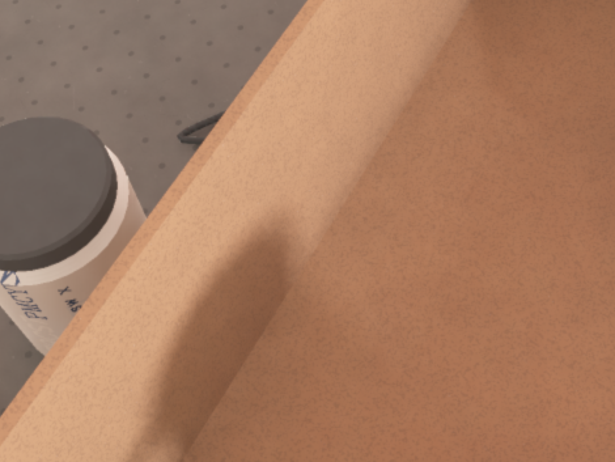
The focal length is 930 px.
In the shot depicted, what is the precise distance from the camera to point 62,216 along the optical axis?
0.43 metres

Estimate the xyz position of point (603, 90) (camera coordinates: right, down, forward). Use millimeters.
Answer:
(187, -88, 586)

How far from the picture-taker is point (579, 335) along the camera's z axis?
0.50 m

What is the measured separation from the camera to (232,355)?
492 millimetres

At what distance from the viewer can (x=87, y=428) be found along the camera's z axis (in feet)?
1.24

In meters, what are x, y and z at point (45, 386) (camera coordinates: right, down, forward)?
(-0.095, 0.056, 0.335)

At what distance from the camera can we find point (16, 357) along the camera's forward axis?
0.53 m

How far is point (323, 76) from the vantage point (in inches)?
17.89

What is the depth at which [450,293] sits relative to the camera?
20.59 inches

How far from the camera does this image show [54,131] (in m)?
0.45

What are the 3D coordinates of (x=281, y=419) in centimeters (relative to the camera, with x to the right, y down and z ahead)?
(-1.4, 10.0, 49.4)

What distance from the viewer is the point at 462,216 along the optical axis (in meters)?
0.55
